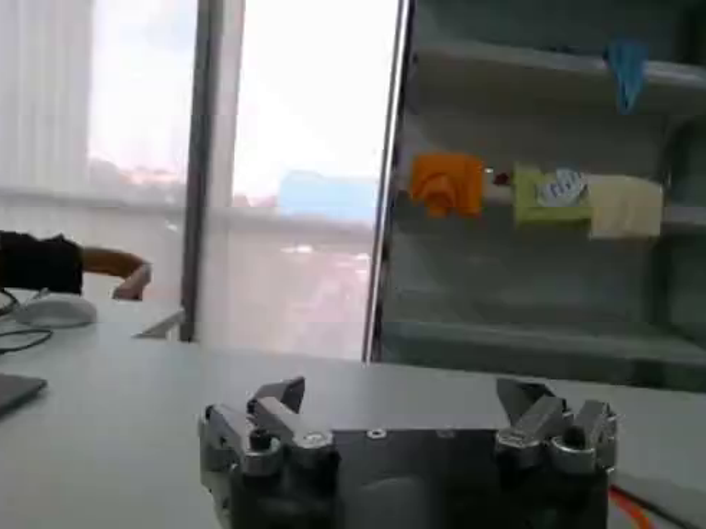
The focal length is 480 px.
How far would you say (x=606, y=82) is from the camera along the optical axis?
120.8cm

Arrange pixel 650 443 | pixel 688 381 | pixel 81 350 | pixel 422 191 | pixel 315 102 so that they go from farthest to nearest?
pixel 315 102
pixel 688 381
pixel 422 191
pixel 81 350
pixel 650 443

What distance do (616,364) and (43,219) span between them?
214.7 cm

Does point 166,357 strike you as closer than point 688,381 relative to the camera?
Yes

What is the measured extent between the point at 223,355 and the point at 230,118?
1.356 meters

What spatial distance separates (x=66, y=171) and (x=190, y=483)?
1.856 metres

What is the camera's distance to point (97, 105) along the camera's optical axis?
1813 millimetres

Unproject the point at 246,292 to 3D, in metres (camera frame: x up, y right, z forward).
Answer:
(-0.108, -0.404, 1.835)

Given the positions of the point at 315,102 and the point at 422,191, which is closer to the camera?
the point at 422,191

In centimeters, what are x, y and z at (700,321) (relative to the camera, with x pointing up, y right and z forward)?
(-16.4, 100.5, 131.3)

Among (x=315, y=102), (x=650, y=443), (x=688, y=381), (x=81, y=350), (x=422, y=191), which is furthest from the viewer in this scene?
(x=315, y=102)

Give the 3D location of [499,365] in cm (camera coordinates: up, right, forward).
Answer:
(-33.4, 48.5, 153.8)

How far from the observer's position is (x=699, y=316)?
1.321m

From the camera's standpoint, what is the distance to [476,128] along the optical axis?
5.019ft

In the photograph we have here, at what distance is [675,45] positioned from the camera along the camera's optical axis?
148.2 centimetres

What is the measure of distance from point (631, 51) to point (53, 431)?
141.1cm

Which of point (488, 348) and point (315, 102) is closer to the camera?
point (488, 348)

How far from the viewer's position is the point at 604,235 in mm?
1147

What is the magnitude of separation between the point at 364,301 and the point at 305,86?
813 mm

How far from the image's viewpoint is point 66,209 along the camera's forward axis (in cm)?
186.1

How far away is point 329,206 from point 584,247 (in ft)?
2.938

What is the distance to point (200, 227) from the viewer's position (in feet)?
5.984

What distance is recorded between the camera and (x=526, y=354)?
4.991 ft
